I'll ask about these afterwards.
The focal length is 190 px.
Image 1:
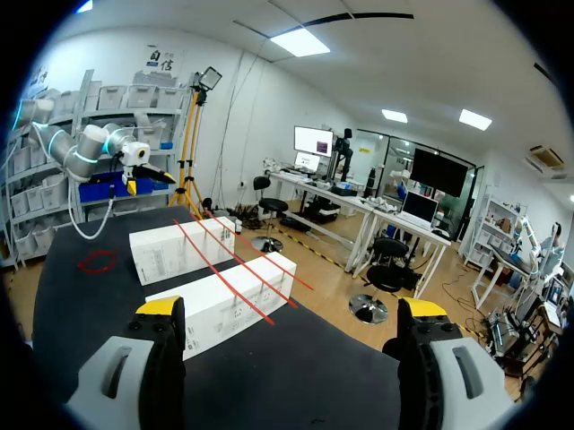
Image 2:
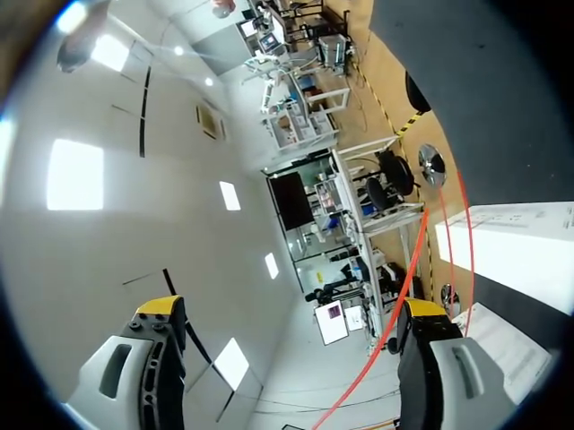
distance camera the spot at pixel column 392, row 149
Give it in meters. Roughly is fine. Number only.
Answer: 1.8
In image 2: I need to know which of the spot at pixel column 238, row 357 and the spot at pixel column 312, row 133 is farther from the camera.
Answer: spot at pixel column 312, row 133
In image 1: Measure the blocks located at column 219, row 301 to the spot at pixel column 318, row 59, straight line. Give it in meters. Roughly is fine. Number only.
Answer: 3.2
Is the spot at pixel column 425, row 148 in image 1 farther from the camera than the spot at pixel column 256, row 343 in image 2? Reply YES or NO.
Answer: YES.
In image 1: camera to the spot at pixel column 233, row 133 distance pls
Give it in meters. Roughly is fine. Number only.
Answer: 2.6
